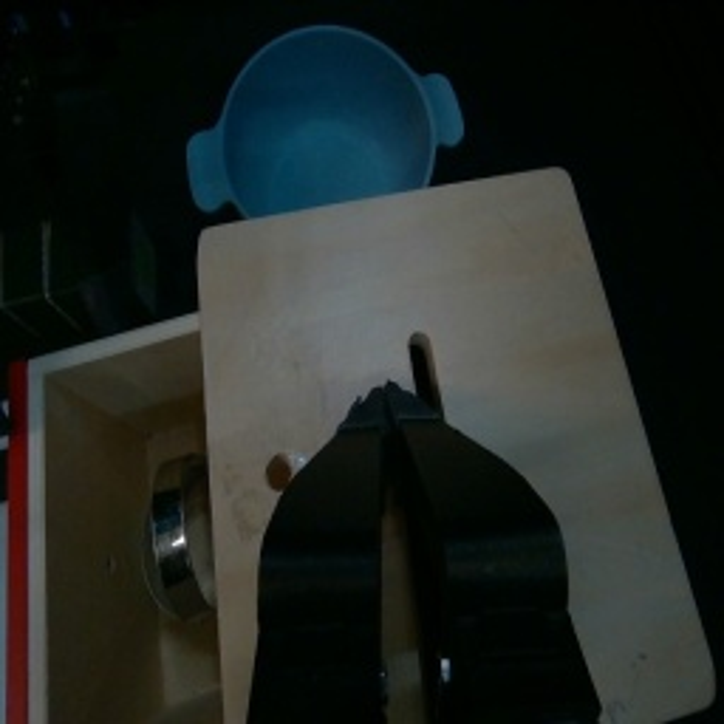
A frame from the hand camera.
the point at (320, 592) camera distance ... 70 mm
farther item, the point at (581, 584) vs the point at (479, 657) ... the point at (581, 584)
lens-to-point at (465, 66) distance ... 369 mm
distance camera to the point at (541, 651) ... 67 mm
nearest pick (the point at (165, 205), the point at (306, 623)) ... the point at (306, 623)
